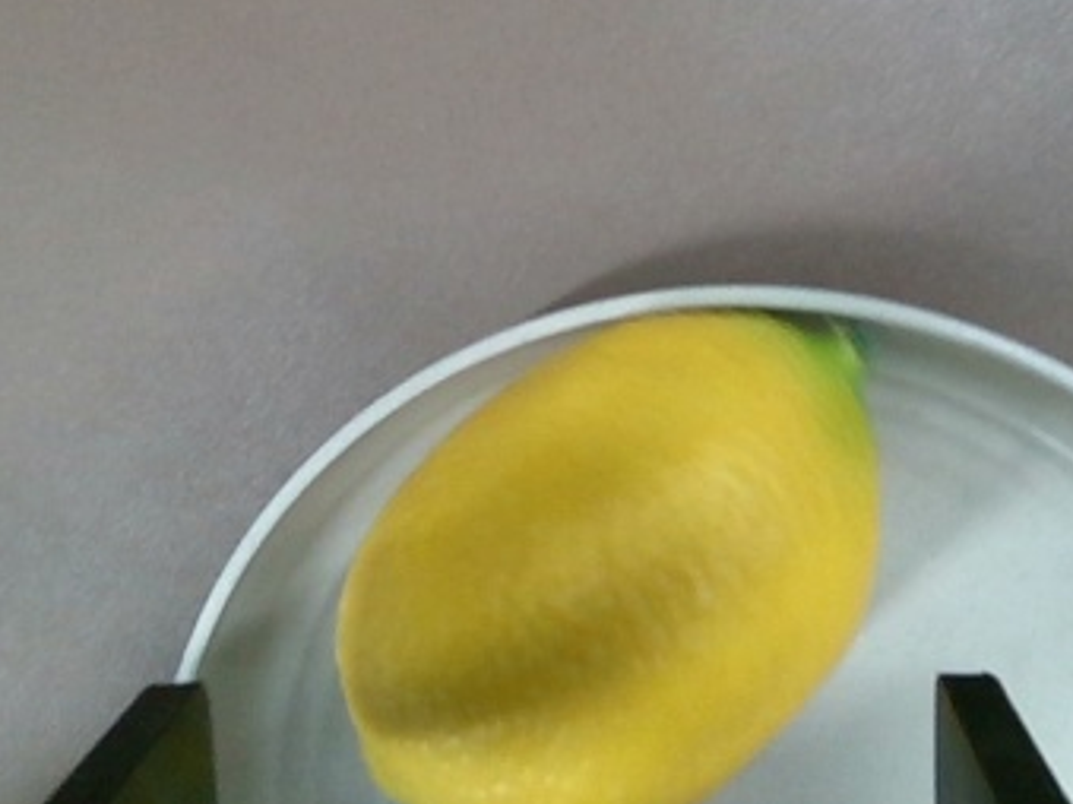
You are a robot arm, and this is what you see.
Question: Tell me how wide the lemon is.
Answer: Something like 5.6 cm.

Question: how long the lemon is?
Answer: It comes to about 8.6 cm.

